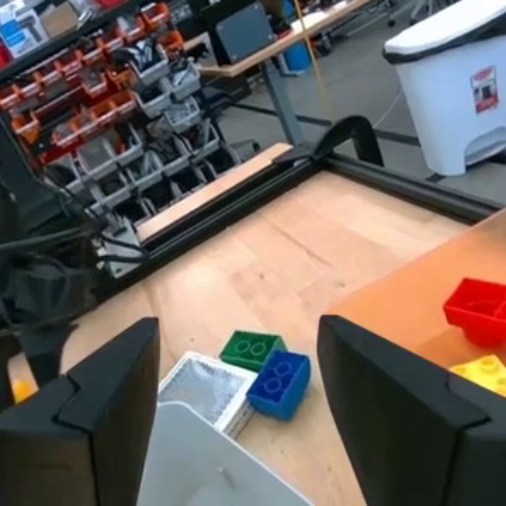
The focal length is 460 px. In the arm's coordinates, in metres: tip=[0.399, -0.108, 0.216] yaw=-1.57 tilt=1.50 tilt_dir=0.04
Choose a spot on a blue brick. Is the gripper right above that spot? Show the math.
Blue brick: at (280, 381)
Going straight down, the gripper lands: below the picture
Error right in the picture ~ -0.027 m
Error up in the picture ~ 0.177 m
Picture right, in the arm's axes = (cos(yaw), sin(yaw)) = (cos(-1.57), sin(-1.57)) = (0.001, -1.000)
Picture up, in the arm's axes = (-sin(yaw), cos(yaw)) = (1.000, 0.001)
Move = error right * picture right + error up * picture up = -0.027 * (0.001, -1.000) + 0.177 * (1.000, 0.001) = (0.177, 0.027) m
Target = tip + move = (0.399, -0.108) + (0.177, 0.027) = (0.576, -0.081) m
Distance to move = sqrt(0.177**2 + 0.027**2) = 0.179 m
Lined up (within 0.02 m)? 0.179 >= 0.02, so no
